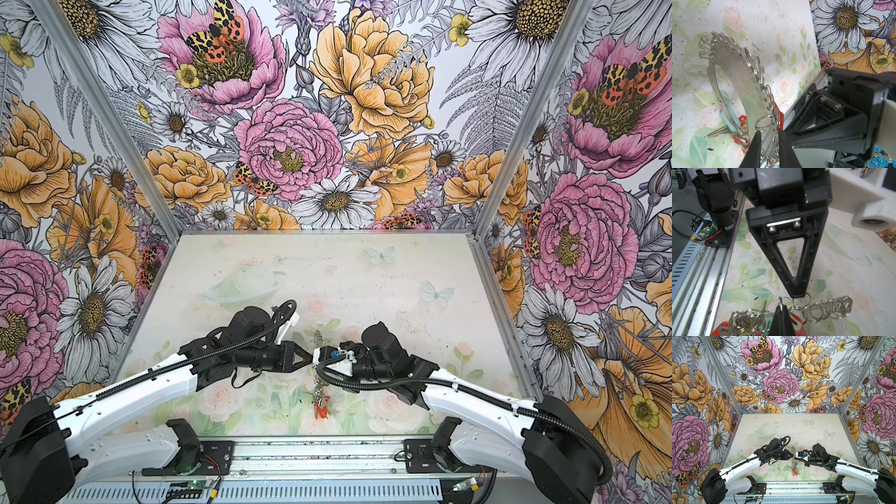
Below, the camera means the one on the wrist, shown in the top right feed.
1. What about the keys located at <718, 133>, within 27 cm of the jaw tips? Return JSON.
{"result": true}
